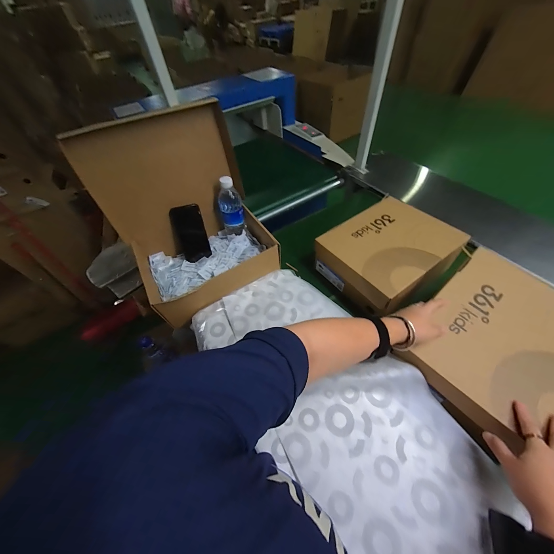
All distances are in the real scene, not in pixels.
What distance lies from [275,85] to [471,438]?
143.9cm

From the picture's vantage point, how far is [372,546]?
1.005 ft

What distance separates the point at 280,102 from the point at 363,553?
1.522 metres

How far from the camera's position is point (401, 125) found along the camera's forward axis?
5.994 feet

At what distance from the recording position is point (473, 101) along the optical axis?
1.519 meters

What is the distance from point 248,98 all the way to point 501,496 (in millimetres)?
1506

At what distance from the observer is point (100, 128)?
16.93 inches

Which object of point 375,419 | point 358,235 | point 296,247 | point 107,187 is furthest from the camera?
point 296,247

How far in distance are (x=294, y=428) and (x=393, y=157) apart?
2.213 meters

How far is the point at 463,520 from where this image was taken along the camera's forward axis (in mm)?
318

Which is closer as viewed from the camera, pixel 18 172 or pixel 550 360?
pixel 550 360

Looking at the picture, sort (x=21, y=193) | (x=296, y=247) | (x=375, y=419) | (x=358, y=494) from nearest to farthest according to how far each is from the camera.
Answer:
(x=358, y=494), (x=375, y=419), (x=296, y=247), (x=21, y=193)

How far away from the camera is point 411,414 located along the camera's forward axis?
410mm

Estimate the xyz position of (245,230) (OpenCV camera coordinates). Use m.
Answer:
(-0.095, -0.141, 0.712)

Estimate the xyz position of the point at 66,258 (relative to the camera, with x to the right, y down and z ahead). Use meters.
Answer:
(-1.055, -0.094, 1.178)

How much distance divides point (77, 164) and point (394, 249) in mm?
698

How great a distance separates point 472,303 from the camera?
1.465 feet

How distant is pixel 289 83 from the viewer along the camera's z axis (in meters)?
1.135

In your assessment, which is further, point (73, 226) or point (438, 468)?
point (73, 226)

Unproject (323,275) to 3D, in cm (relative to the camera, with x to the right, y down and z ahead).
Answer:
(13.5, -0.5, 67.6)

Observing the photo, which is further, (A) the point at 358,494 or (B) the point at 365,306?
(B) the point at 365,306

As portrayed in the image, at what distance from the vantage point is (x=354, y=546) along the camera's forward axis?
1.008 feet

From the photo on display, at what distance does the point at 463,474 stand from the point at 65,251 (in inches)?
63.37
